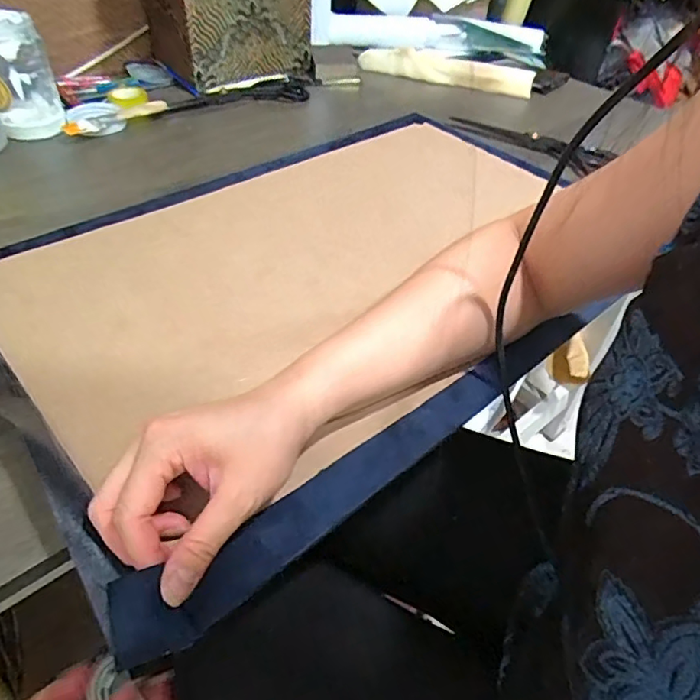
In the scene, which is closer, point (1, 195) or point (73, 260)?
point (73, 260)

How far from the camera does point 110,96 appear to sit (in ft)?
2.487

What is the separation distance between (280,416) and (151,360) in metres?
0.153

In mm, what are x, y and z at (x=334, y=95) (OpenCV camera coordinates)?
(-25, -401, 873)

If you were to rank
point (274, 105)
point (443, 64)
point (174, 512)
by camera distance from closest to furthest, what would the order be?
1. point (174, 512)
2. point (274, 105)
3. point (443, 64)

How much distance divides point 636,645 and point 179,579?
8.02 inches

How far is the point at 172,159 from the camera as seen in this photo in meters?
0.676

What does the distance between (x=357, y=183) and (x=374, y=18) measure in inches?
22.56

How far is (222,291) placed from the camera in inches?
19.09

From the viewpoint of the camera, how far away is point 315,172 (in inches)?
25.53

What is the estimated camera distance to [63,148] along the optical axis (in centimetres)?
68.1

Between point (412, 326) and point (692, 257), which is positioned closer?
point (692, 257)

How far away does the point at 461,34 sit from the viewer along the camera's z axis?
1.037m

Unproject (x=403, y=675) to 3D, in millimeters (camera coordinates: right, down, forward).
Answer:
(39, 234, 398)

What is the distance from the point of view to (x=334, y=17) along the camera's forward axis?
98.7 centimetres

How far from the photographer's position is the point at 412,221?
1.965ft

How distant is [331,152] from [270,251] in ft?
0.729

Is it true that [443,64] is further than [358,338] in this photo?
Yes

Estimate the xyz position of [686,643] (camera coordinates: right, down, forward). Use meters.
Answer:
(0.110, 0.096, 0.181)

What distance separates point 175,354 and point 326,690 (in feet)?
0.874

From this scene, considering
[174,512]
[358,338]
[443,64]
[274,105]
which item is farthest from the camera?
[443,64]

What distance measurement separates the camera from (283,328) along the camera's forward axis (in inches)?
17.70

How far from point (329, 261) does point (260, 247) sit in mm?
69
